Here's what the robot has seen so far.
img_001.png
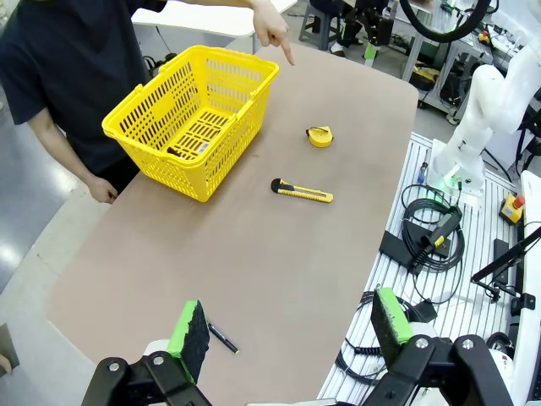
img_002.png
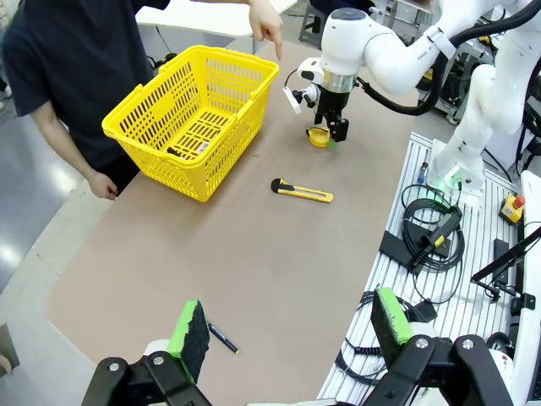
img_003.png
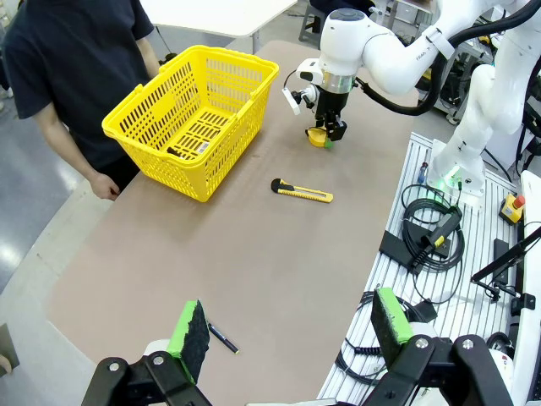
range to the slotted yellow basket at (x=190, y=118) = 802 millimeters
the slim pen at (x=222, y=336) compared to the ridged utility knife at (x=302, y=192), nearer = The slim pen
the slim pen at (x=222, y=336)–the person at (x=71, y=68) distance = 708 millimeters
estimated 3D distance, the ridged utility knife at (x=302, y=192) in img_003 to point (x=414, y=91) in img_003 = 632 millimeters
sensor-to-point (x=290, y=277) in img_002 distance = 600 millimeters
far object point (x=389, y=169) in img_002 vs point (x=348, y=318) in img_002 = Point (x=389, y=169) in img_002
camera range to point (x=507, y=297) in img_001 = 703 millimeters
